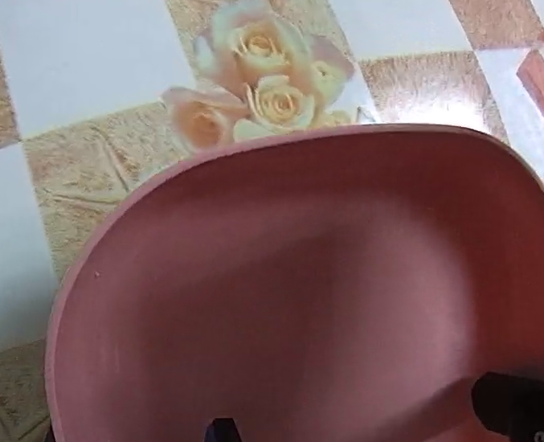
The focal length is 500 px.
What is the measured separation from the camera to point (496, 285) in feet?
0.478

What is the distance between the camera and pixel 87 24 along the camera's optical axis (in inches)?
7.13

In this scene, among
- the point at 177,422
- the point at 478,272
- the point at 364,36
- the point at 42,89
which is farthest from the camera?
the point at 364,36

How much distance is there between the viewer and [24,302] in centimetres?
15.7

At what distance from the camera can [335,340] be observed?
13.9 centimetres

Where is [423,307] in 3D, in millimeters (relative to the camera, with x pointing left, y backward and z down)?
(-47, -146, 24)

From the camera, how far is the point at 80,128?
174 mm

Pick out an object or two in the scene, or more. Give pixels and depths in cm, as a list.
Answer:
- rounded-square pink plastic plate (313,309): 13.7 cm

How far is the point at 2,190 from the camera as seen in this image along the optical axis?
0.534 ft

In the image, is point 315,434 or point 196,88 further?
point 196,88

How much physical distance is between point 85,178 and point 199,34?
0.075 m

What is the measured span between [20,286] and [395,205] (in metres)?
0.128

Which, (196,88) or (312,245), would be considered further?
(196,88)

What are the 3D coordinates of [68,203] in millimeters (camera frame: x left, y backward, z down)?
(72, -168, -7)

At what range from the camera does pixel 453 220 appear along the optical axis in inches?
5.57

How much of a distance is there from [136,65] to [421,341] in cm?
14.2

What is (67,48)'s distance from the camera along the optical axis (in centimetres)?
17.8

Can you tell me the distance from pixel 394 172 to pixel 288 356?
0.189 feet
